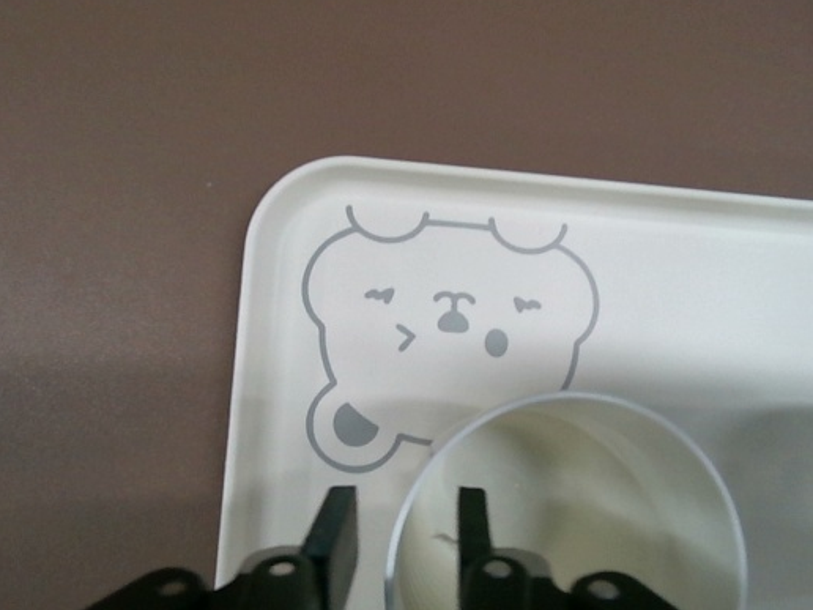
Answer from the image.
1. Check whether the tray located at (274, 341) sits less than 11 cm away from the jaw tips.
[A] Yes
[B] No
[A] Yes
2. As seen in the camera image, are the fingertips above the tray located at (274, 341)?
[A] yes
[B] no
[B] no
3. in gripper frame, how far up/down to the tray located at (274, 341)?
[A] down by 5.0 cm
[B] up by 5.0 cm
[B] up by 5.0 cm
